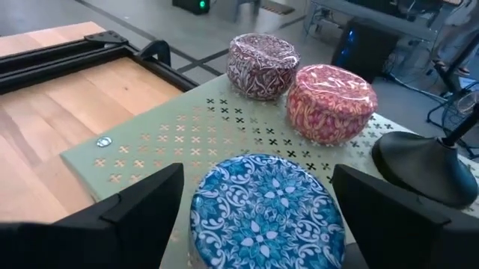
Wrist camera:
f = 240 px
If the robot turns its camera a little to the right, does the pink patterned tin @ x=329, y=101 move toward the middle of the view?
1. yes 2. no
1
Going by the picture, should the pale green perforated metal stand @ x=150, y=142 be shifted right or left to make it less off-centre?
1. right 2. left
1
